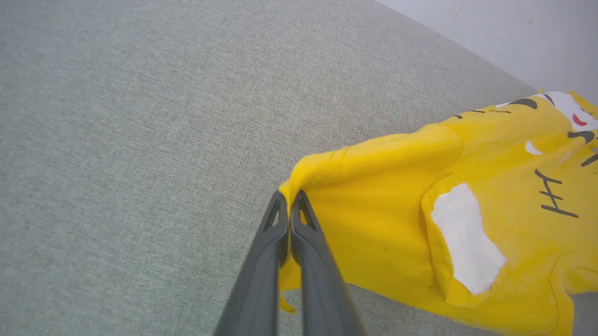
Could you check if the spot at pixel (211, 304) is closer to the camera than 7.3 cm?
No
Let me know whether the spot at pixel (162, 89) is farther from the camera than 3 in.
Yes
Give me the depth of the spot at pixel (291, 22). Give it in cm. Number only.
22.8
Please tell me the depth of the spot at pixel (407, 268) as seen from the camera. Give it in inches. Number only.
5.6
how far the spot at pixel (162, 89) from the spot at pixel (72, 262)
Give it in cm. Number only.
11.7
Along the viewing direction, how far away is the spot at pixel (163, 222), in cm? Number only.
13.3
